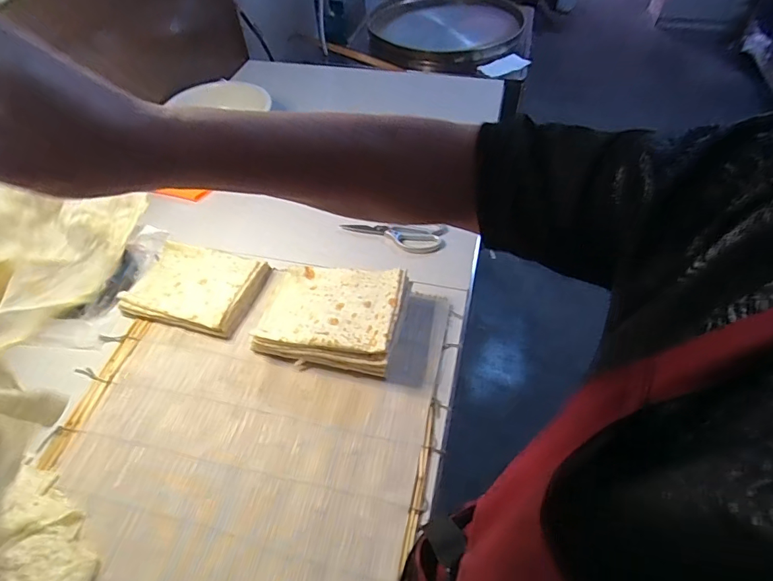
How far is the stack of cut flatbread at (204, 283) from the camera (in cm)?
81.3
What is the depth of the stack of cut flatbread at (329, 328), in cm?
73.9
